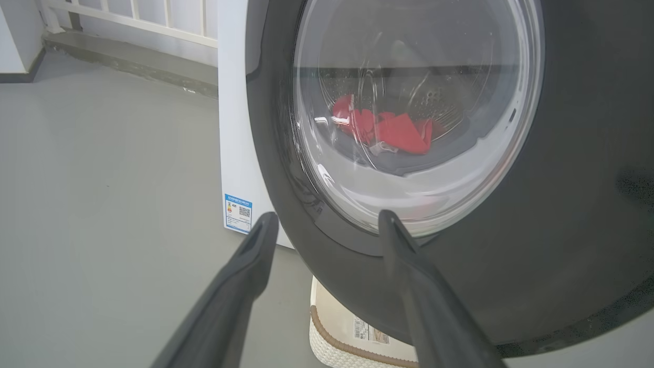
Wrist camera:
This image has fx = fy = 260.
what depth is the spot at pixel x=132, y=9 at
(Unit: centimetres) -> 113.3 centimetres.
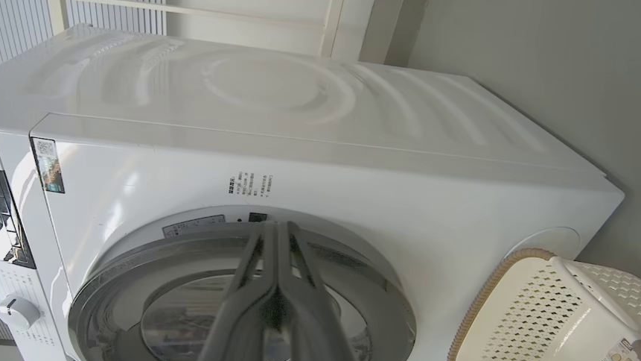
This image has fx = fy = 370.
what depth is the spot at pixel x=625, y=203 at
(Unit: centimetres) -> 51.0 centimetres.
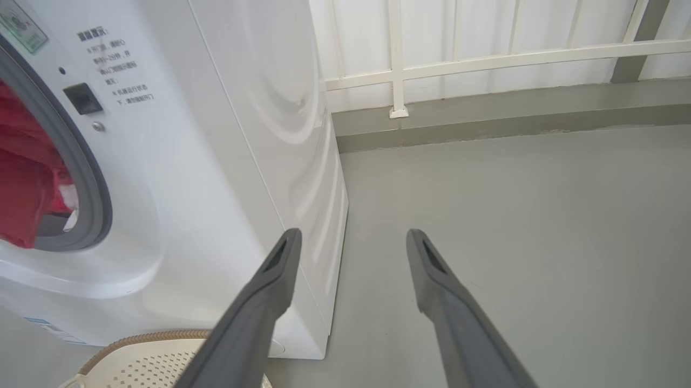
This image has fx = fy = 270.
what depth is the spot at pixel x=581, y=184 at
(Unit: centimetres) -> 67.6 centimetres.
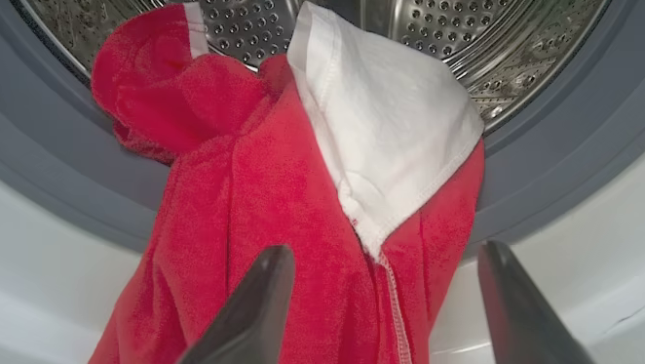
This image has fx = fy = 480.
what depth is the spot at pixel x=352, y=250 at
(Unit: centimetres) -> 21.0 centimetres.
